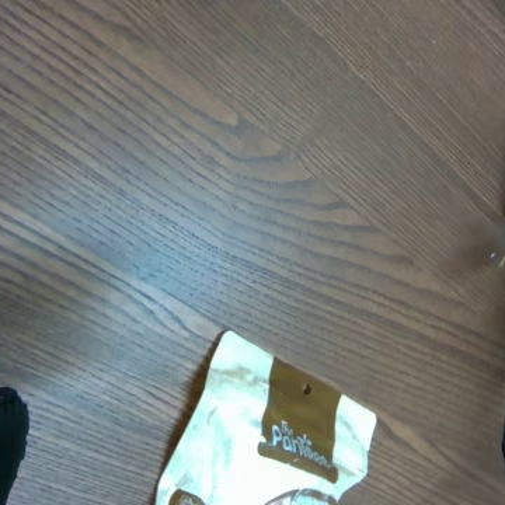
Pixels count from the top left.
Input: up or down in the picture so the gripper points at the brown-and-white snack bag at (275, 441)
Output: down
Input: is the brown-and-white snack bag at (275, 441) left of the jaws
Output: no
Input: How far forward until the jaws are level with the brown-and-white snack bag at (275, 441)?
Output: 14.3cm
